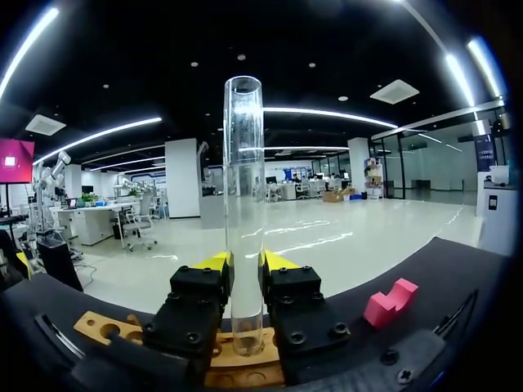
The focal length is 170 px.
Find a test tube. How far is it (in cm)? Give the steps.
Pixel: (243, 175)
Edges: (226, 216), (263, 215)
Size in pixels = √((263 - 226)² + (216 - 215)²) = 37 px
True size ≈ 2.1 cm
Distance from the camera = focal length × true size / size in pixels = 170 × 2.1 / 37 = 9.6 cm
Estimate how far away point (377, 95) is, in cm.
280.0
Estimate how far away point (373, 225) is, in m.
2.720
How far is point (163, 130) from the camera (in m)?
4.165
